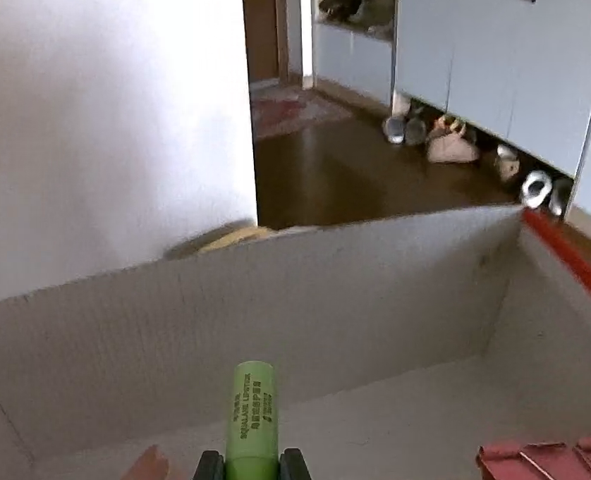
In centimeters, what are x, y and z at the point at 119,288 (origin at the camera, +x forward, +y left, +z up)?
(19.7, 6.8, -1.8)

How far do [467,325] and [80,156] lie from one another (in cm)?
84.6

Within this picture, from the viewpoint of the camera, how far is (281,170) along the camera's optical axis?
203.2 cm

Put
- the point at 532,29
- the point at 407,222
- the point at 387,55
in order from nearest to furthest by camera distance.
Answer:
the point at 407,222
the point at 532,29
the point at 387,55

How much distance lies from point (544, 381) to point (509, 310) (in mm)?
43

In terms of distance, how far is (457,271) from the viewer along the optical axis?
0.821ft

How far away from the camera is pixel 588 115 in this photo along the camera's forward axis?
60.34 inches

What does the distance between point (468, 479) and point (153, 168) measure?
0.930 m

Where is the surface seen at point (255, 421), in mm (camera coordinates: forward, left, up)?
(147, 11, -52)

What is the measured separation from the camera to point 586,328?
0.204 metres

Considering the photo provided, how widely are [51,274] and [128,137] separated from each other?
325mm

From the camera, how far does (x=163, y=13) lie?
2.912ft

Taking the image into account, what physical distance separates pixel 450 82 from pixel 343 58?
68.2 centimetres

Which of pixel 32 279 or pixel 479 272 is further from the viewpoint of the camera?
pixel 32 279

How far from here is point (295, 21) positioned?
101.97 inches

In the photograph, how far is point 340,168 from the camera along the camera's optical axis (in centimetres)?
205.2

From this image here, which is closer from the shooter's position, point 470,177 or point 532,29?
point 532,29

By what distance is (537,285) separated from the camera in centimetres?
23.7

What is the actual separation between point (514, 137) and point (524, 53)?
33.0cm

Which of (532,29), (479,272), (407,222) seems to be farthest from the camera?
(532,29)

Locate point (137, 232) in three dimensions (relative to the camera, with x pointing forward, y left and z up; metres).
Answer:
(1.088, 0.334, 0.021)

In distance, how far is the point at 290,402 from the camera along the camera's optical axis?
0.873 ft

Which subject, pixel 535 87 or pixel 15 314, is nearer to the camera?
pixel 15 314
